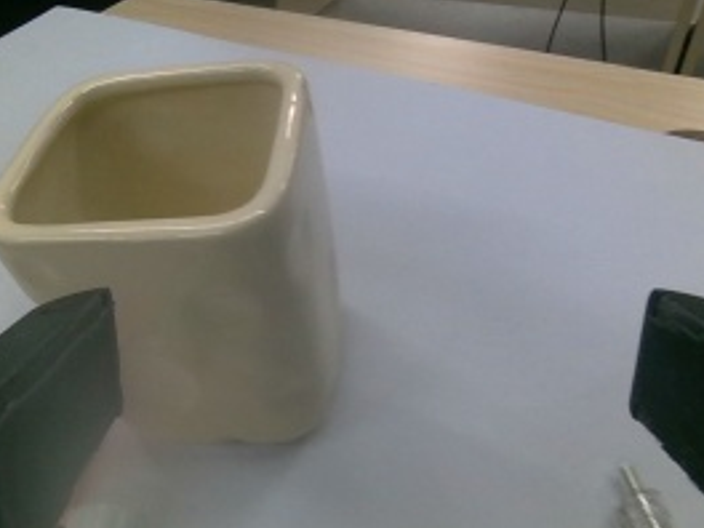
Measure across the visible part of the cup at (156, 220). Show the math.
True size ≈ 12.0 cm
Endpoints: (140, 75), (180, 439)
Size in pixels = sqrt((180 - 140)^2 + (439 - 75)^2) = 366 px
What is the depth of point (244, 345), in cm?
15.6
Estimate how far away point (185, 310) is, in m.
0.145
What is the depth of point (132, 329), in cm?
15.2
